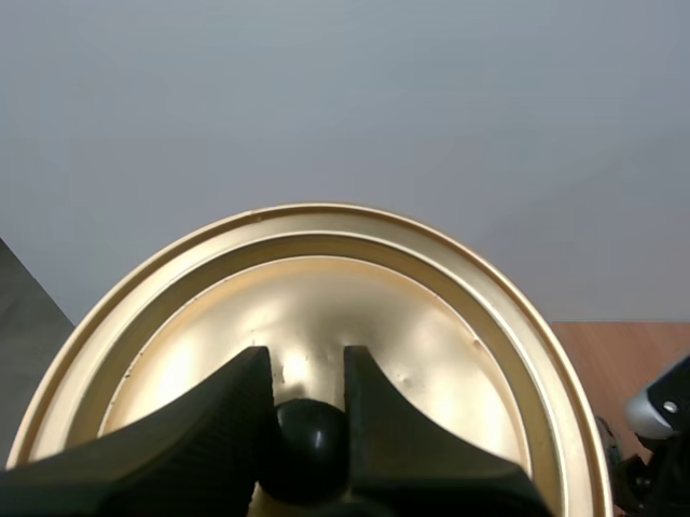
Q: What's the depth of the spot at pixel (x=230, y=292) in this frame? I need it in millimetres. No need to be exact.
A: 154 millimeters.
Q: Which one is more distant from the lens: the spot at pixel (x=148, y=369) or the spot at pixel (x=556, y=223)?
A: The spot at pixel (x=556, y=223).
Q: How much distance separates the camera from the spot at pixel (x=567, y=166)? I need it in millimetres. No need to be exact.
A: 394 millimeters.
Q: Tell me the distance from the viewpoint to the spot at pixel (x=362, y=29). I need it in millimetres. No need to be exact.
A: 321 millimeters.
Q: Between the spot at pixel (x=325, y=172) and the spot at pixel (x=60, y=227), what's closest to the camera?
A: The spot at pixel (x=325, y=172).
